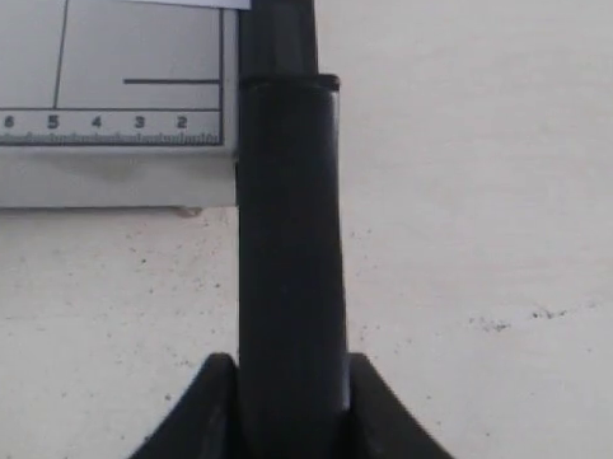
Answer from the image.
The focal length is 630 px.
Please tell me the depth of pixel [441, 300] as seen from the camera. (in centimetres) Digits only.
18.0
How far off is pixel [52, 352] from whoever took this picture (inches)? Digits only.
6.5
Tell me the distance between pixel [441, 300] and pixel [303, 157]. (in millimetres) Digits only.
88
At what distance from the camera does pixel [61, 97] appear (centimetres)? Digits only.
15.1
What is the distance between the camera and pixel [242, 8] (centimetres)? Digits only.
16.5
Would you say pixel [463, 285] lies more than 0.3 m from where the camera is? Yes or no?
No
